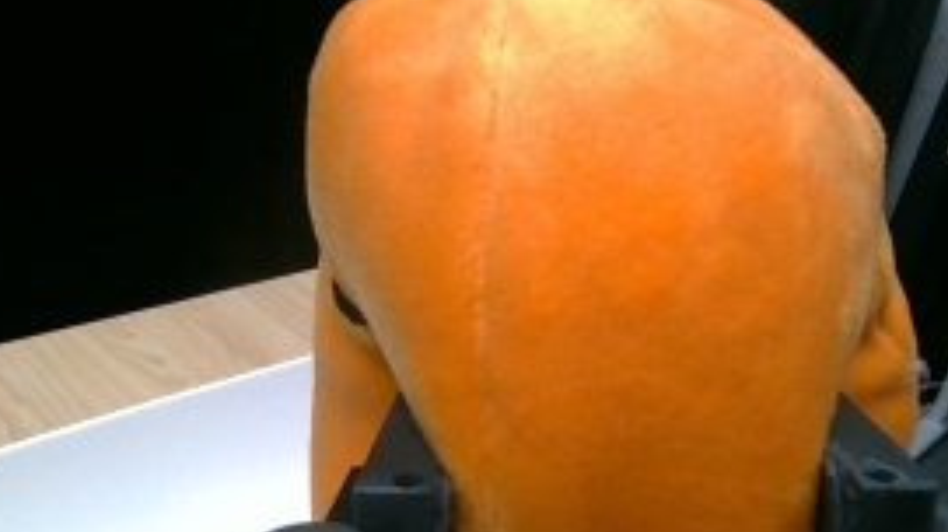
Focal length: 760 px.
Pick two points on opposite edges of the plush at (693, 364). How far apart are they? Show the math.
Real span: about 7.7 cm
Opposite edges: (316, 364), (911, 364)
Span in the image = 911 - 316 = 595 px
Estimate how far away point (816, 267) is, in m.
0.072
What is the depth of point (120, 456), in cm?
28.9
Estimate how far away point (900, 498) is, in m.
0.072
